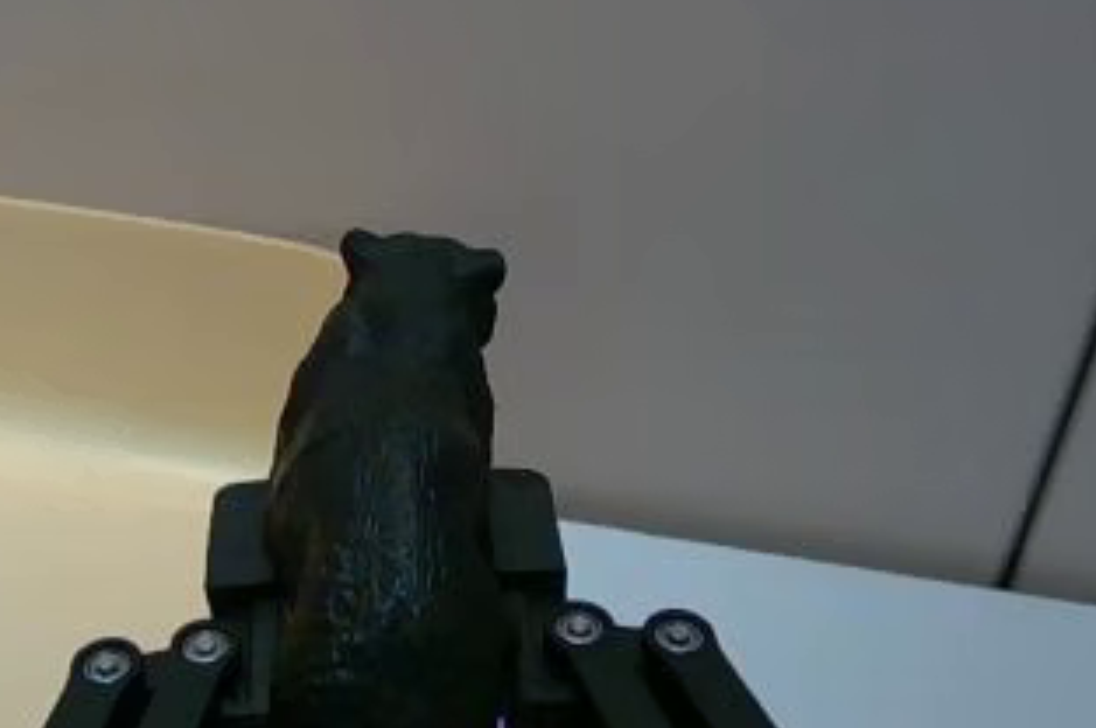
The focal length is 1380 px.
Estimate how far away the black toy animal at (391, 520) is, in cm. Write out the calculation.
Physical size ≈ 2.5 cm
Endpoints: (267, 522), (488, 520)
Apparent size = √((488 - 267)² + (522 - 520)²) = 221 px
Depth = focal length · physical size / apparent size = 1380 · 2.5 / 221 = 15.6 cm
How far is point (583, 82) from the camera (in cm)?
34.7
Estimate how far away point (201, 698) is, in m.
0.143
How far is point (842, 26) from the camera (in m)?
0.325
